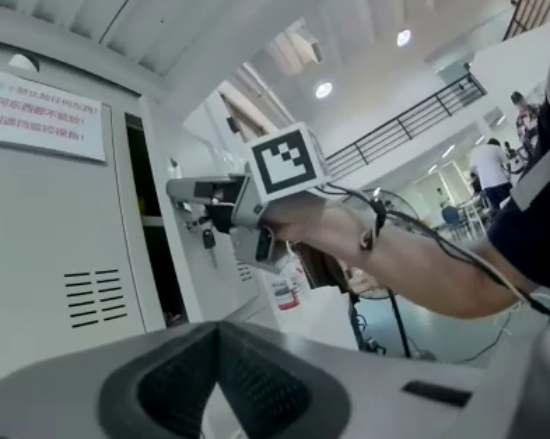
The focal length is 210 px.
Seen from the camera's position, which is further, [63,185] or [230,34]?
[230,34]

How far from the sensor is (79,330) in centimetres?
13.7

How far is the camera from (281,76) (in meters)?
4.128

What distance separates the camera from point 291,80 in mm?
4335

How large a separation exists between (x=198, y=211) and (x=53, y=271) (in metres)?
0.210

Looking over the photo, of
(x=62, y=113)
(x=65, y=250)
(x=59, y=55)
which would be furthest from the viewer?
(x=59, y=55)

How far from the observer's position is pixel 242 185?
0.749 ft

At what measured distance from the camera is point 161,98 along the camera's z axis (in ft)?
3.819

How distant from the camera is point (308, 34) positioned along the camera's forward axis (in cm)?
339.2

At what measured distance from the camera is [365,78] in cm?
479.9

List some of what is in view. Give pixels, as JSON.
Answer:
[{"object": "ajar door", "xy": [206, 283]}]

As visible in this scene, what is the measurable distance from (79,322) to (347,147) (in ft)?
19.286

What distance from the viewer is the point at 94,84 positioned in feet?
2.488

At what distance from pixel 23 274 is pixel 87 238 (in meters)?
0.086

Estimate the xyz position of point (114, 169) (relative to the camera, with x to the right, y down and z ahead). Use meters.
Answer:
(-0.238, -0.079, 0.255)

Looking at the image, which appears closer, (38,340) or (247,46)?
(38,340)

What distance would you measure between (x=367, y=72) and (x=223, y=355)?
630.1 centimetres

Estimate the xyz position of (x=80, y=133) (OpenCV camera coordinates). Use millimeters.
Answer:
(-280, -135, 216)
